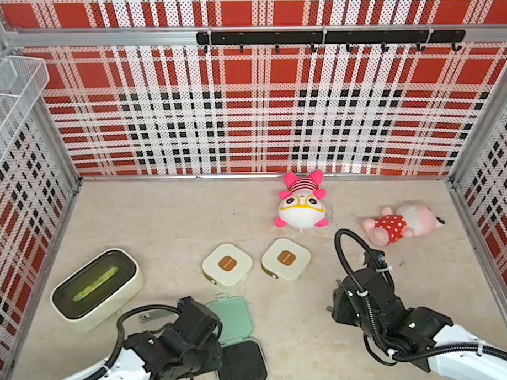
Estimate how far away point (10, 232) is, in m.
0.966
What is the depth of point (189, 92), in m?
1.054
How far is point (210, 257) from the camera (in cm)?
102.7
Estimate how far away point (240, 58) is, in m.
0.984
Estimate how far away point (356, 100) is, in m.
1.088
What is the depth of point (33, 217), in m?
1.068
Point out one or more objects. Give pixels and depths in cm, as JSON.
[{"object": "black hook rail", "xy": [205, 38], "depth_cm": 89.3}, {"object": "pink owl plush toy", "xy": [302, 207], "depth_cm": 107.3}, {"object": "pink strawberry plush toy", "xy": [410, 220], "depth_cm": 104.2}, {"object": "green oval tray", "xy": [102, 287], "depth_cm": 93.5}]
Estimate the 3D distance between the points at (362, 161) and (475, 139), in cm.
31.3
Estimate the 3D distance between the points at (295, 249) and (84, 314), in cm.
52.6
